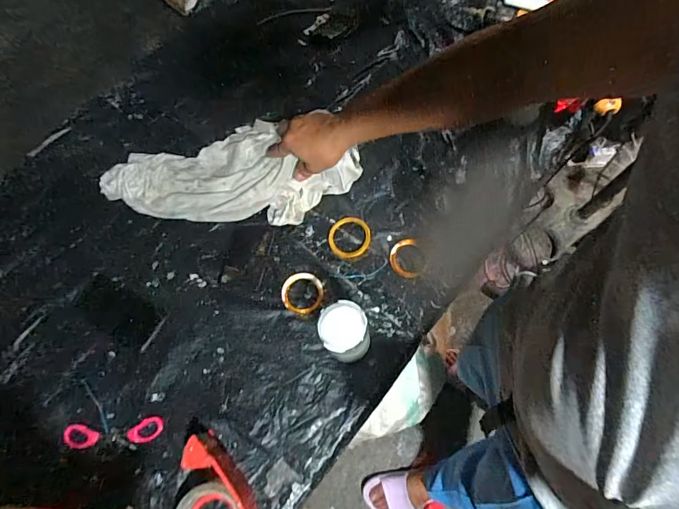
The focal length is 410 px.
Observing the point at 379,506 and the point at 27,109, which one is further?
the point at 379,506

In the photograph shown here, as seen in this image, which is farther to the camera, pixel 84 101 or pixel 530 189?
pixel 84 101

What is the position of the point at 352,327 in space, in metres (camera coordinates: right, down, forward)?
(0.018, 0.095, 0.535)

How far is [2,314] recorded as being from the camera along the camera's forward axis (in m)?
0.719

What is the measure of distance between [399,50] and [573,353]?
745mm

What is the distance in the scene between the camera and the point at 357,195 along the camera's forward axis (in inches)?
29.44

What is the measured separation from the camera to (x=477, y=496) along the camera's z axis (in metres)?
0.767

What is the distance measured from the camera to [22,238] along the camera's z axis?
78.2 centimetres

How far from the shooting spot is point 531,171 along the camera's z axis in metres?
0.726

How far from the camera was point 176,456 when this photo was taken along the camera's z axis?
2.004 feet

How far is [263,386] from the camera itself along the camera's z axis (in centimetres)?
64.1

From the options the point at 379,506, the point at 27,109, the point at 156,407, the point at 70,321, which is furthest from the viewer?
the point at 379,506

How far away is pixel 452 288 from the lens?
67.5 centimetres

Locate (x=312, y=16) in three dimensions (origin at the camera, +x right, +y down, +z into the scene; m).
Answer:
(-0.057, -0.511, 0.881)

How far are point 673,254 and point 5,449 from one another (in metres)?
0.848

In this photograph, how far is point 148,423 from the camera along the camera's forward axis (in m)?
0.632

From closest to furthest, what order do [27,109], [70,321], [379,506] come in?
[70,321] < [27,109] < [379,506]

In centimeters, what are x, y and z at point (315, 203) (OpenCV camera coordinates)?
(-4.3, -9.3, 74.1)

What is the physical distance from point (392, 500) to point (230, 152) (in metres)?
1.005

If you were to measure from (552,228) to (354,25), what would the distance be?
0.884 metres

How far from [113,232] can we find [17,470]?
0.389 metres

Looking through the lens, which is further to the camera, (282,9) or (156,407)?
(282,9)

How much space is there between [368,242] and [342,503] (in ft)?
2.820
